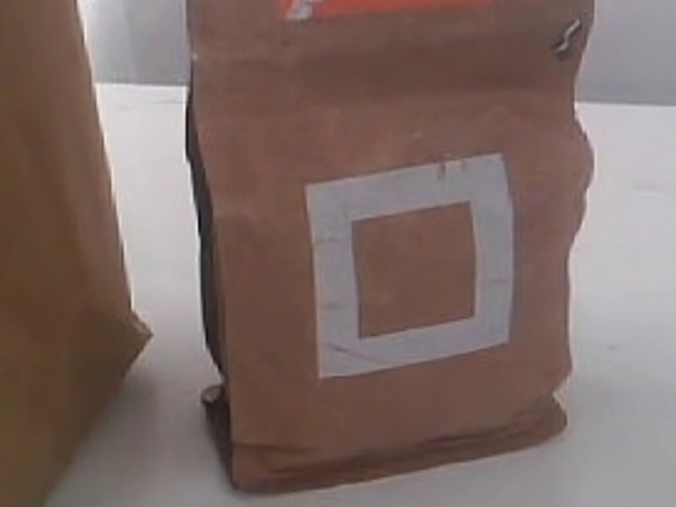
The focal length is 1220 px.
Prompt: How far back from the lens is the surface at (75, 112) in centimetres? No need to be exact. Number only.
Response: 42

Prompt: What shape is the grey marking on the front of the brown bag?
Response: It is a hollow square, like a frame.

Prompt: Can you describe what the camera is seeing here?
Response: A brown paper-like bag with a grey marking on its front and a strip of orange near the top stands on a white surface. Part of another, more yellowish-brown item is visible at the left edge. The background behind them is pale grey.

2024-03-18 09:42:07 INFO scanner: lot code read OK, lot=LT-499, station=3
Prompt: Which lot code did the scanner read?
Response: LT-499

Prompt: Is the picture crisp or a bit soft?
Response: A bit soft and grainy

Prompt: Check if the surface at (637, 236) is closer to camera than the surface at (486, 199).
Response: No

Prompt: The surface at (164, 327) and the surface at (293, 364): which of them is farther from the lens?
Response: surface at (164, 327)

